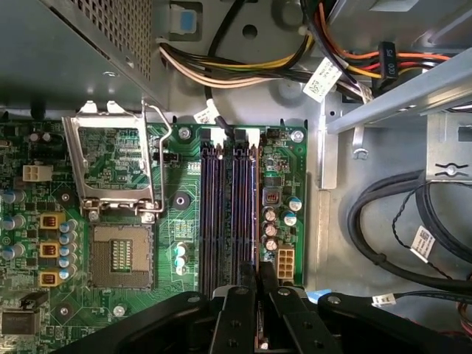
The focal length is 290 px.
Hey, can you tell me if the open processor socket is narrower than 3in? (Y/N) Y
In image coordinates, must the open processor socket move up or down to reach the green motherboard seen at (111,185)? up
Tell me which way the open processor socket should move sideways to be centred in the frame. right
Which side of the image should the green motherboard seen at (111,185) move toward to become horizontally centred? right
